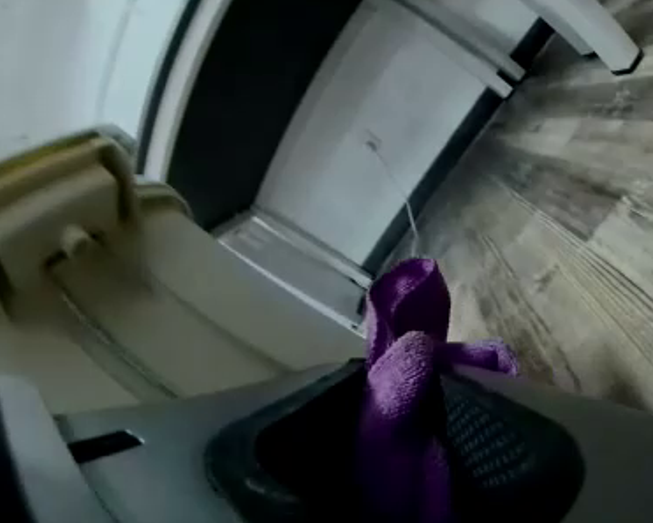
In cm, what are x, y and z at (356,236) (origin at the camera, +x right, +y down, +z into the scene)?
(14.9, -12.4, 134.2)

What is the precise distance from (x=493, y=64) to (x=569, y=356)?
1135 millimetres

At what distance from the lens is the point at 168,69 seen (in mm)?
444

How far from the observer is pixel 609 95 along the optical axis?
24.0cm

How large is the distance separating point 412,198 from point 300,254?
624mm

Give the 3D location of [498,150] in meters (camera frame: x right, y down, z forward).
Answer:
(0.505, -0.333, 0.641)

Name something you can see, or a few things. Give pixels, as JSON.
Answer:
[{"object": "purple cloth", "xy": [403, 346]}]

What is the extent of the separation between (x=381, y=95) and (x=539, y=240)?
3.172ft

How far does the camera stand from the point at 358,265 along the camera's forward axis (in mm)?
1412

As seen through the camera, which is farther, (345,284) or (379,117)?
(345,284)

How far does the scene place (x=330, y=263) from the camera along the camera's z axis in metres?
1.398

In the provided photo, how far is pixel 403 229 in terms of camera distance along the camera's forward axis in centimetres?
124.6

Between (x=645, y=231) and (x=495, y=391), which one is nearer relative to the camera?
(x=495, y=391)

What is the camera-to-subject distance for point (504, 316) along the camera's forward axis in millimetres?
323

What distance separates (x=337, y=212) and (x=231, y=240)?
50.9cm

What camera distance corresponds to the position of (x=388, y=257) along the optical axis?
1312mm

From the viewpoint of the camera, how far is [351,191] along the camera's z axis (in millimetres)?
1234

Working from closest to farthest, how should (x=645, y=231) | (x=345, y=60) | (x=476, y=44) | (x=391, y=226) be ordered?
(x=645, y=231) → (x=476, y=44) → (x=345, y=60) → (x=391, y=226)
